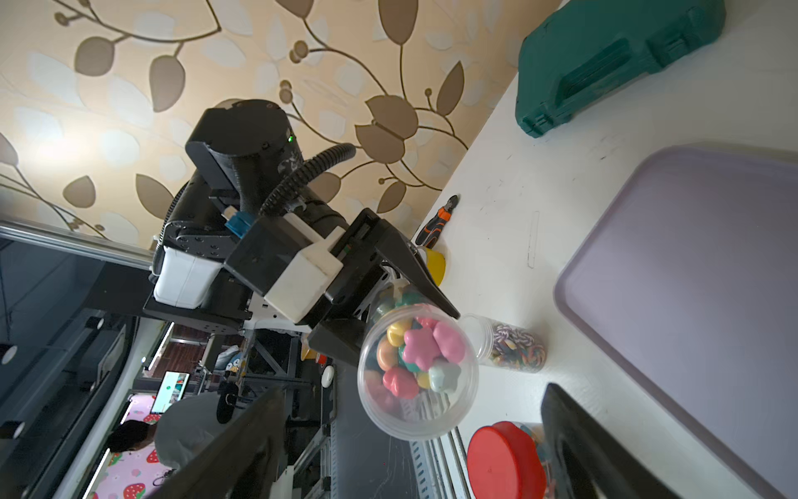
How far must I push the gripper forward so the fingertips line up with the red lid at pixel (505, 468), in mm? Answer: 75 millimetres
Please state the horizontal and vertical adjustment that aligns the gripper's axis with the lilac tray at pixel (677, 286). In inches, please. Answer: right 10.6 inches; down 2.8 inches
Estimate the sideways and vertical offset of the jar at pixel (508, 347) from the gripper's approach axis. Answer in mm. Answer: right 123 millimetres; down 169 millimetres
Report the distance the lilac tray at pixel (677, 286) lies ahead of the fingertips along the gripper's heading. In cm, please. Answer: 17.1 centimetres
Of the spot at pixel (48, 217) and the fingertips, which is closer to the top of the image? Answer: the spot at pixel (48, 217)
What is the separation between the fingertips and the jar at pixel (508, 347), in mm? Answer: 284 millimetres
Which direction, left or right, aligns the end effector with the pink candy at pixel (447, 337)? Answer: right
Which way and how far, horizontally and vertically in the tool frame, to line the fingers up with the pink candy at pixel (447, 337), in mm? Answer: right 22 millimetres; down 21 millimetres
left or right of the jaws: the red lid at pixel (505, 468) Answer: right
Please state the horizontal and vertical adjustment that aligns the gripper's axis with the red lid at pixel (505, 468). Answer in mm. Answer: right 86 millimetres; down 186 millimetres
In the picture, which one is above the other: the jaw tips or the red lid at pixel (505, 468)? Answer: the jaw tips
